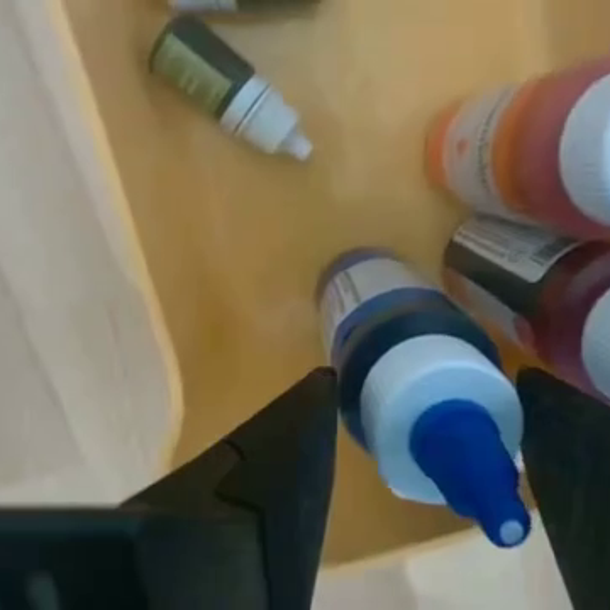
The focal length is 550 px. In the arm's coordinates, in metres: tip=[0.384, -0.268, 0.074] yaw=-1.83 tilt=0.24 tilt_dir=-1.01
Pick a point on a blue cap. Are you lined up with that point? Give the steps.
Blue cap: pixel (456, 446)
Where the gripper would land: (417, 397)
Gap right in the image ≈ -0.001 m
Gap up in the image ≈ 0.003 m
Image right, in the arm's axes = (cos(yaw), sin(yaw)) = (cos(-1.83), sin(-1.83)) = (-0.256, -0.967)
Image up, in the arm's axes = (-sin(yaw), cos(yaw)) = (0.967, -0.256)
Move = gap right · image right + gap up · image up = -0.001 · (-0.256, -0.967) + 0.003 · (0.967, -0.256) = (0.003, 0.000) m
New position = tip + move = (0.384, -0.268) + (0.003, 0.000) = (0.387, -0.268) m
Length of the move = √(0.003² + 0.000²) = 0.003 m
Lined up (within 0.02 m)? 0.003 < 0.02, so yes
